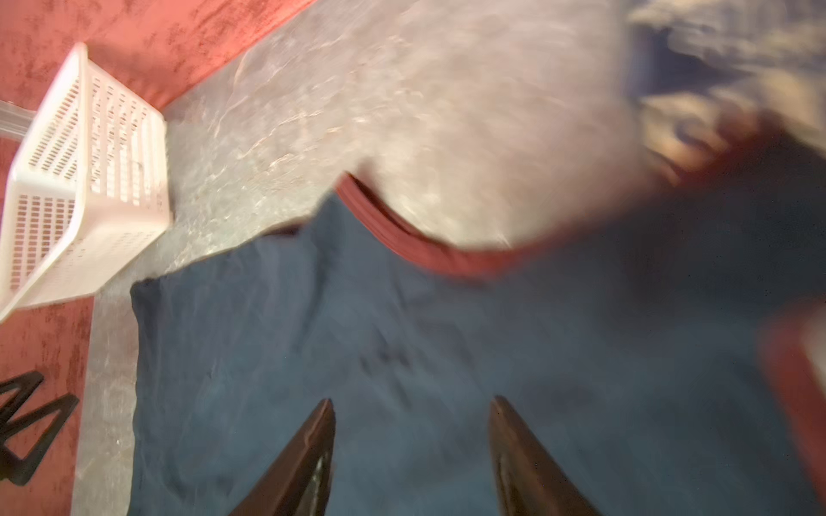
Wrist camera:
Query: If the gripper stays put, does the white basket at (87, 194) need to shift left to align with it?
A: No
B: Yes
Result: A
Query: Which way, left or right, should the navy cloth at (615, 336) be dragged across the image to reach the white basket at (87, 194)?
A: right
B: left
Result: B
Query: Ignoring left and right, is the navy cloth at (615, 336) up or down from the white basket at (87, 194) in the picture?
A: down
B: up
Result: A
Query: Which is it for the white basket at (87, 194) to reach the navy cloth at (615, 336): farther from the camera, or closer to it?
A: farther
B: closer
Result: B
